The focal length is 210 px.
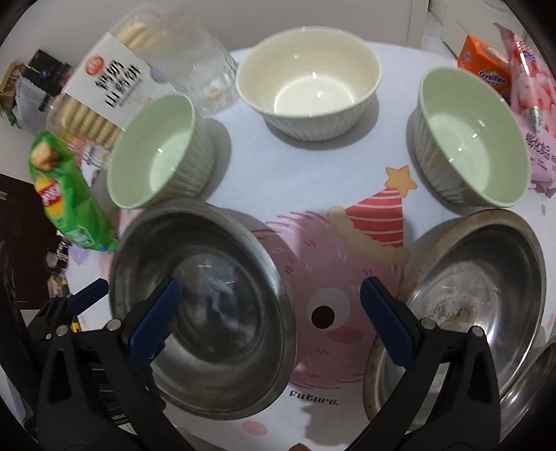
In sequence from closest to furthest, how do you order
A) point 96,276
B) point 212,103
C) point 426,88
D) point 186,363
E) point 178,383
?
point 426,88, point 178,383, point 186,363, point 212,103, point 96,276

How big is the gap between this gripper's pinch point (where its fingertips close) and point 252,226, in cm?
6.0

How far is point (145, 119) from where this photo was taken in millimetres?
191

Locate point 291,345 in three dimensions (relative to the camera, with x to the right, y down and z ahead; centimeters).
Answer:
(1.2, 7.1, 10.4)

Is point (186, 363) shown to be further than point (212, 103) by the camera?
No

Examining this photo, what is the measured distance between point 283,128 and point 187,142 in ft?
0.24

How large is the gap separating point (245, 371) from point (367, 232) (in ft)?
0.48

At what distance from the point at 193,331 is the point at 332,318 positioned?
4.99 inches

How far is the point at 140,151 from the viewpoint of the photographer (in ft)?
0.69

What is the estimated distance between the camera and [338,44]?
5.33 inches

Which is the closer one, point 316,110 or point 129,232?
point 129,232

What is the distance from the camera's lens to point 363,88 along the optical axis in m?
0.16

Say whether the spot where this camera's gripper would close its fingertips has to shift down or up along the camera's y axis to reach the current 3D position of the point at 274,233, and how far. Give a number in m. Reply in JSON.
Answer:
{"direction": "up", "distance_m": 0.024}

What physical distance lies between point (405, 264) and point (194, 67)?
9.59 inches

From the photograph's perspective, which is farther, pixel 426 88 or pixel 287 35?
pixel 287 35

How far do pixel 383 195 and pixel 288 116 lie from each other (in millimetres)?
94

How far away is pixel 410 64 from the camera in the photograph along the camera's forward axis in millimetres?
152

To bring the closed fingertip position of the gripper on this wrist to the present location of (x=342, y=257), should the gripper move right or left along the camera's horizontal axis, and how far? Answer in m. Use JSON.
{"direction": "right", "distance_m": 0.054}

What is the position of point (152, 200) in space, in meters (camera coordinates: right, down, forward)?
(-0.092, -0.014, 0.150)

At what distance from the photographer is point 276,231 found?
17.2 centimetres

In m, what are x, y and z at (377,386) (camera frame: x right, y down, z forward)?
(0.064, 0.101, 0.086)

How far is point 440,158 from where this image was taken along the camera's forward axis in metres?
0.10

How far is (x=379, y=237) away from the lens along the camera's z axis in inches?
5.78

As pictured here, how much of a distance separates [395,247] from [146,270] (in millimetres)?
213

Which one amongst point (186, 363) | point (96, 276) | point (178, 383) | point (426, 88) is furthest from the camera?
point (96, 276)

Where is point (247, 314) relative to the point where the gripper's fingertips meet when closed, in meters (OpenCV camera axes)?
(-0.019, 0.041, 0.031)

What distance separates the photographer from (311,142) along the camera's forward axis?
0.573 ft
